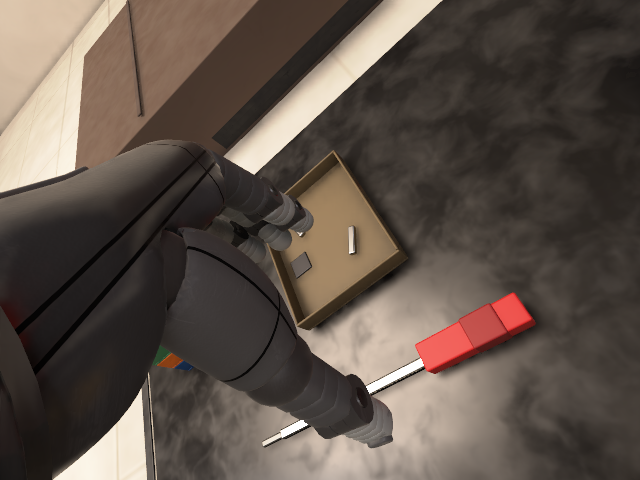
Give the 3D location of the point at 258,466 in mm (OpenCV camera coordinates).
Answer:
(-66, 241, 415)

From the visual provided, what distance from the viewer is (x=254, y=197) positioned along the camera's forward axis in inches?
5.41

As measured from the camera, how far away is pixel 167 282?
2.86 inches

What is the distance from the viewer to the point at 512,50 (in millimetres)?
428

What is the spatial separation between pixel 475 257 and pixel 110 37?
1049 millimetres

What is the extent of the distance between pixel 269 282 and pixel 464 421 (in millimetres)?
299

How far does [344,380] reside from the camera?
0.108m

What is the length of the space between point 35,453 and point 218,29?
2.181 ft

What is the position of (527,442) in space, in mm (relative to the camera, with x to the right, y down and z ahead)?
(155, 151, 290)

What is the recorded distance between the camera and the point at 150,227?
0.234 ft

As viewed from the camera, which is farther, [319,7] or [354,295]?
[319,7]

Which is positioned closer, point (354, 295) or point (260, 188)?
point (260, 188)

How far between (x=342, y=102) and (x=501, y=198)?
0.284 metres

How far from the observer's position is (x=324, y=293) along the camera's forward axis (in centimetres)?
44.7

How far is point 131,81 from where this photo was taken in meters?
0.746

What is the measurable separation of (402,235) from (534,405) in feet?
0.639

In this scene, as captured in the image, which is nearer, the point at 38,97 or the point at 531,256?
the point at 531,256

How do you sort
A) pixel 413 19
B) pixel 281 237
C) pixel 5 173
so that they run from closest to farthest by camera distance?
pixel 281 237 < pixel 413 19 < pixel 5 173

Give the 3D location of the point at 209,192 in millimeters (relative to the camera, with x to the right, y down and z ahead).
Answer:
(-28, -12, 98)

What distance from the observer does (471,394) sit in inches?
12.74

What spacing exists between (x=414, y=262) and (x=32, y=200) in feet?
1.208

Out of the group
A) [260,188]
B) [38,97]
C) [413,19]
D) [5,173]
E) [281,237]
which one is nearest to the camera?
[260,188]

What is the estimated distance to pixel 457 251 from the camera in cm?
37.7
